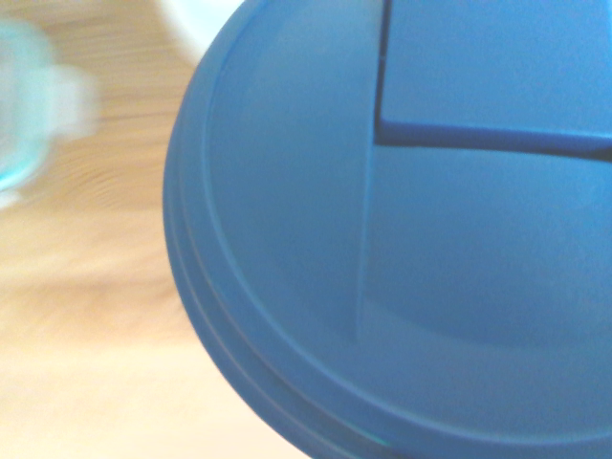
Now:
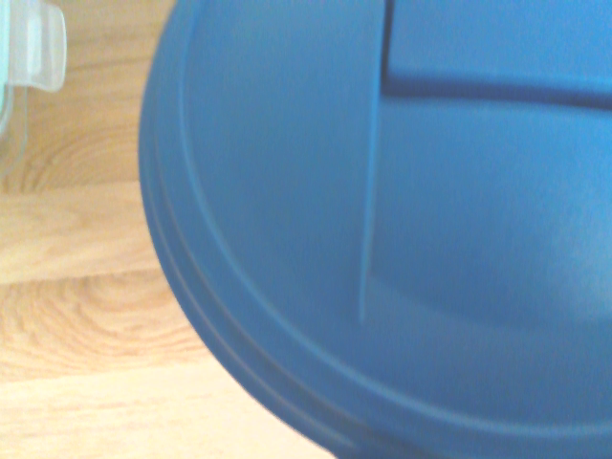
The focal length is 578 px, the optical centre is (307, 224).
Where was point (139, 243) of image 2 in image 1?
[139, 258]
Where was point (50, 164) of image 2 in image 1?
[78, 192]
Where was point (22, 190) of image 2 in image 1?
[51, 211]
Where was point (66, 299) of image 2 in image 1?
[78, 296]
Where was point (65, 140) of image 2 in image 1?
[92, 174]
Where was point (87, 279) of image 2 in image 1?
[96, 282]
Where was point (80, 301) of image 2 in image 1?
[89, 299]
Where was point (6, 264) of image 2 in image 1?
[36, 265]
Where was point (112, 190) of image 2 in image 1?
[123, 216]
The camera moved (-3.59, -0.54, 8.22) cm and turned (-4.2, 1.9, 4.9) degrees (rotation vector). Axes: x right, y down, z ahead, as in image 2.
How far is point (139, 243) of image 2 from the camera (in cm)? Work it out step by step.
Match in image 1: (139, 258)
Lens distortion: small
Corrected for the turn = (139, 258) rotated by (4.2, -1.9, -4.9) degrees = (120, 231)
Shift in x = 120 - 139 = -19 px
Pixels from centre = 120 - 307 = -187 px
Depth = (focal length * move right - pixels from centre * move ahead) / shift = (578 * (-3.59) - (-187) * 8.22) / (-19) = (-2075.02 - (-1537.14)) / (-19) = -537.88 / (-19) = 28.3 cm
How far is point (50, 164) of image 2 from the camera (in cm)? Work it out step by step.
Match in image 1: (78, 192)
Lens distortion: small
Corrected for the turn = (78, 192) rotated by (4.2, -1.9, -4.9) degrees = (50, 170)
Shift in y = 170 - 164 = 6 px, too small to triangulate
Depth by eye ≈ 30.5 cm
